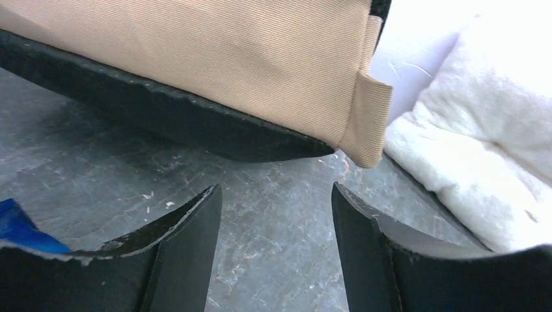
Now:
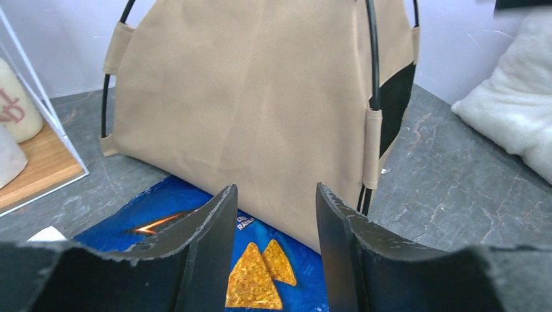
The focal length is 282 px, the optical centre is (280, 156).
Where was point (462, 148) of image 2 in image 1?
[388, 182]
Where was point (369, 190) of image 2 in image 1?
moved
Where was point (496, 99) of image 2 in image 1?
[419, 133]
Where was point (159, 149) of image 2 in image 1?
out of view
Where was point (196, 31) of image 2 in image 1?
out of view
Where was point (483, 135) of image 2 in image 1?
[404, 169]
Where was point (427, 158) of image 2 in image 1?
[358, 193]
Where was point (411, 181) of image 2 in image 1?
hidden
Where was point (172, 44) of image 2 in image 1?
out of view
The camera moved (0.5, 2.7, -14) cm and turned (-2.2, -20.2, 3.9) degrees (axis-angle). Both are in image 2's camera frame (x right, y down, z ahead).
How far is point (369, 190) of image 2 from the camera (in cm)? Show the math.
In image 1: it moved, so can't triangulate
Depth ≈ 27.4 cm
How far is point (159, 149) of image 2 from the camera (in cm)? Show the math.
In image 1: out of view, so can't triangulate
Depth ≈ 39.0 cm
